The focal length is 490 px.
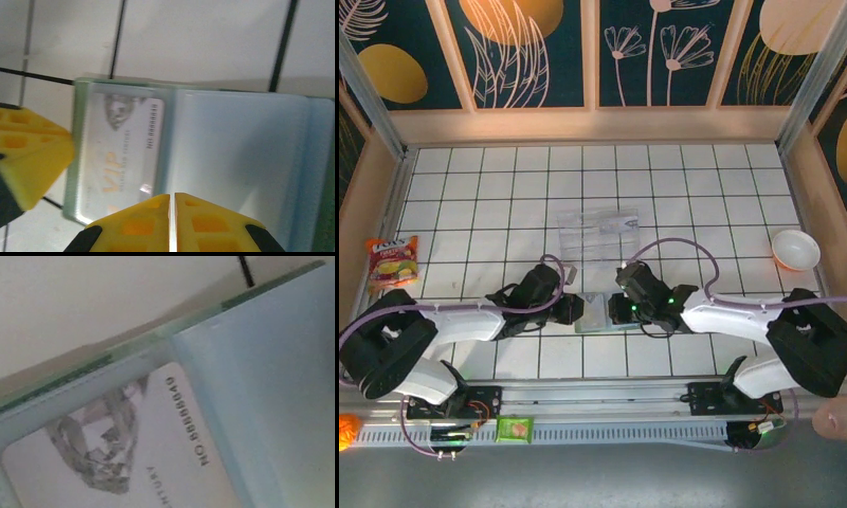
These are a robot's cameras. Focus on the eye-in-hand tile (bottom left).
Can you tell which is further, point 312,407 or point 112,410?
point 312,407

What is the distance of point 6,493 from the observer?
0.097 meters

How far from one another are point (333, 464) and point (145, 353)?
72 millimetres

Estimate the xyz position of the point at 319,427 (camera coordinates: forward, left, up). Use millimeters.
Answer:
(156, -46, -14)

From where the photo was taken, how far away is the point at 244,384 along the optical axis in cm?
14.3

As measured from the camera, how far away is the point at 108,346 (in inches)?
5.07

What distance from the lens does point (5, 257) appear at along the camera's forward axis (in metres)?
0.115

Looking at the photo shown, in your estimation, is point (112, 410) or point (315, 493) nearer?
point (112, 410)

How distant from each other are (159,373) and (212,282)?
0.147 ft

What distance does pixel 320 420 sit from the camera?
6.19 inches

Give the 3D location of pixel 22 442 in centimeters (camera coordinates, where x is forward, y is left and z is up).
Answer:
(10.1, 3.1, -1.3)

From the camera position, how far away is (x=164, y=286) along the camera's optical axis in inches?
5.69

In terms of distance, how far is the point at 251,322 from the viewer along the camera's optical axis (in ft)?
0.494

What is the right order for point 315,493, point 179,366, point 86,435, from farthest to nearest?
point 315,493
point 179,366
point 86,435

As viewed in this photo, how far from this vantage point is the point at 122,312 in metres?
0.133

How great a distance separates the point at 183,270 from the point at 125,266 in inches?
0.82

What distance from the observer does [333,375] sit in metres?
0.163

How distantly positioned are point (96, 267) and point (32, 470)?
58mm

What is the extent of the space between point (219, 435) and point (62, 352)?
48mm

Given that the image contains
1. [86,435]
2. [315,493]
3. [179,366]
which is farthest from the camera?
[315,493]

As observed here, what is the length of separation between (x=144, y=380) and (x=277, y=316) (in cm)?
5.4

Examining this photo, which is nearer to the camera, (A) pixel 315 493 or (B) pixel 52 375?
(B) pixel 52 375

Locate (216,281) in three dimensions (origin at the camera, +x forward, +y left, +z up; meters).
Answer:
(0.158, -0.015, 0.031)
